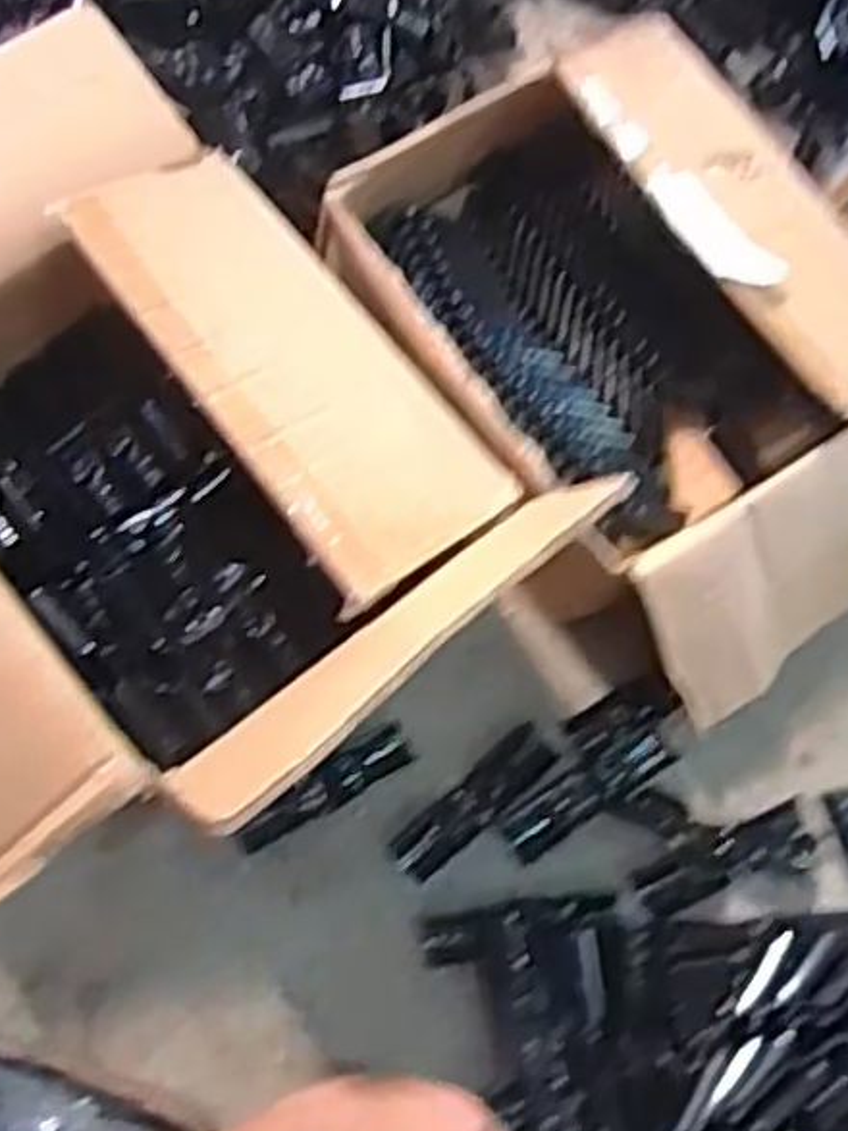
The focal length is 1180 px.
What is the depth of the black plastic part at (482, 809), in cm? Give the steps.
Edges: (399, 869), (544, 738)
Physical size ≈ 12.9 cm
Apparent size = √((544 − 399)² + (869 − 738)²) = 195 px
Depth = focal length × physical size ÷ apparent size = 1180 × 12.9 ÷ 195 = 78.1 cm
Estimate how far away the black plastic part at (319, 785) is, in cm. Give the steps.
Edges: (236, 844), (405, 736)
Physical size ≈ 13.1 cm
Apparent size = √((405 − 236)² + (844 − 736)²) = 201 px
Depth = focal length × physical size ÷ apparent size = 1180 × 13.1 ÷ 201 = 76.9 cm
